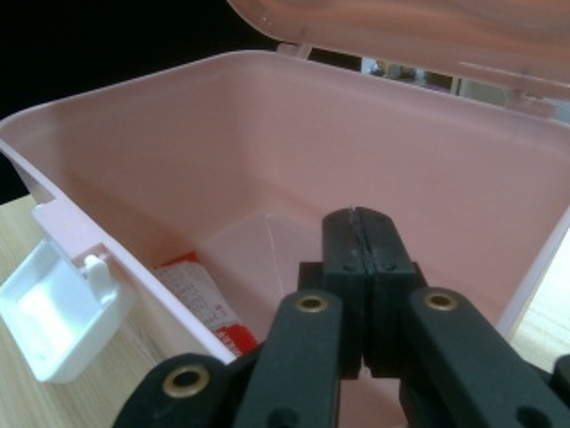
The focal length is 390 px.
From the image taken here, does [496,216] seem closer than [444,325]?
No

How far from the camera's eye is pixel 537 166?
0.16 meters

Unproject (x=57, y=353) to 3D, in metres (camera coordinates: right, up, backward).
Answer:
(-0.061, -0.038, -0.110)

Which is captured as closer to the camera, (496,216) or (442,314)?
(442,314)

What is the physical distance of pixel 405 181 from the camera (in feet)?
0.71

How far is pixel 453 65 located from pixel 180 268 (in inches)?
8.27

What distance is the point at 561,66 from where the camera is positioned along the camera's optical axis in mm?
145

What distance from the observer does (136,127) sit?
226 millimetres

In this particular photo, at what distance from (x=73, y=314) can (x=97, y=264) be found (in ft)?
0.08

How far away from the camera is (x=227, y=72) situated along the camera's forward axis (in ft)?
0.83

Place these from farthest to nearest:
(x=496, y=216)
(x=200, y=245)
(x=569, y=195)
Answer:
(x=200, y=245) > (x=496, y=216) > (x=569, y=195)

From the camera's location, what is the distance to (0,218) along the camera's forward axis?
0.35m

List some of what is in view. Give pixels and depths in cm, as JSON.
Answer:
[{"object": "packet", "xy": [200, 302], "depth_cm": 25.0}, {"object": "white latch", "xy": [56, 309], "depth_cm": 12.2}]

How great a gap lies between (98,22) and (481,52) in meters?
0.64

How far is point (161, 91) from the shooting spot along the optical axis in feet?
0.75

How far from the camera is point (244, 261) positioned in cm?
28.1

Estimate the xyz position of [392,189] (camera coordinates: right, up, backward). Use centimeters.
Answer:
(6.4, 1.4, -22.6)

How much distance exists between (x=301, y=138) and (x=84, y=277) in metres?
0.18
